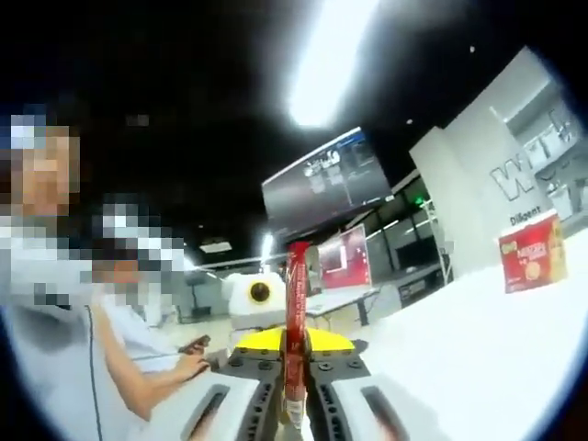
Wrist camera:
<question>Please tell me the depth of the spot at <256, 289> as seen from the camera. Use m.</question>
<answer>Depth: 0.22 metres.</answer>
<question>Can you tell if the spot at <278, 162> is more than 1.5 metres away from the camera?</question>
<answer>Yes.</answer>
<question>distance from camera to the spot at <421, 140> (m)?</question>
<answer>Roughly 2.26 metres from the viewpoint.</answer>
<question>If I'm looking through this camera, how far away is the spot at <452, 239> (m)?</question>
<answer>About 2.04 metres.</answer>
<question>How much distance separates the camera from the spot at <388, 160> (m)?</question>
<answer>It's roughly 2.83 metres from the lens.</answer>
<question>Report the depth value at the spot at <424, 285>. Use m.</question>
<answer>Somewhere near 2.08 metres.</answer>
<question>Range to the spot at <298, 375> (m)?</question>
<answer>Its depth is about 0.09 metres.</answer>
